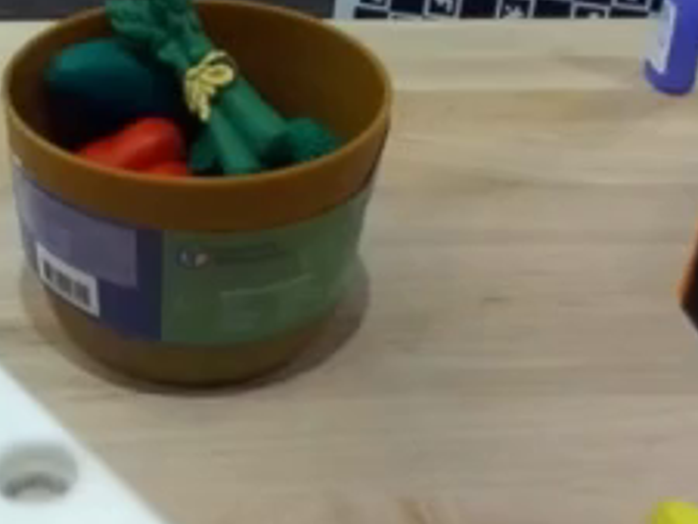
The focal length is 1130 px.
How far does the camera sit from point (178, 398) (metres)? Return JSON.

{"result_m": 0.411}

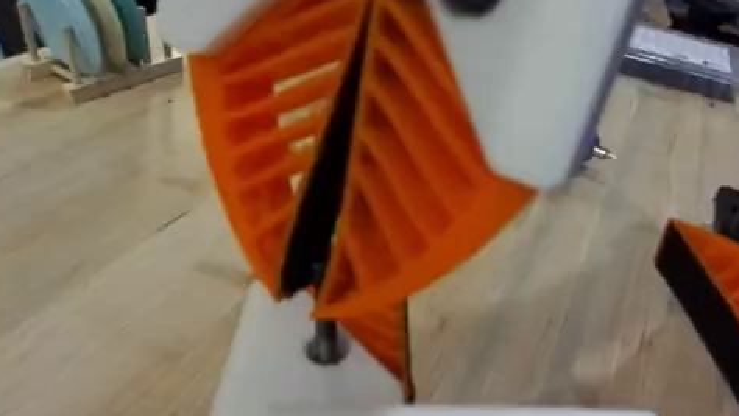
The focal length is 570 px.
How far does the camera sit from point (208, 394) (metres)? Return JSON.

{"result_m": 0.316}

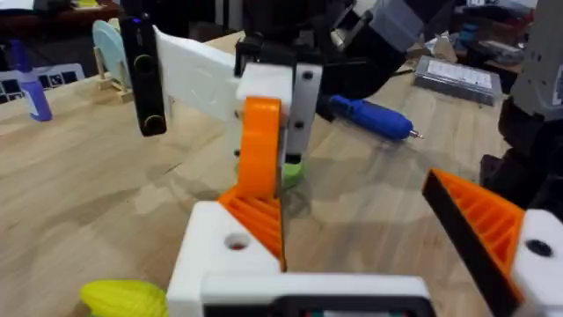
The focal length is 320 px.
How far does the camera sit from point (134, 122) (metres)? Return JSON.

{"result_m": 0.510}

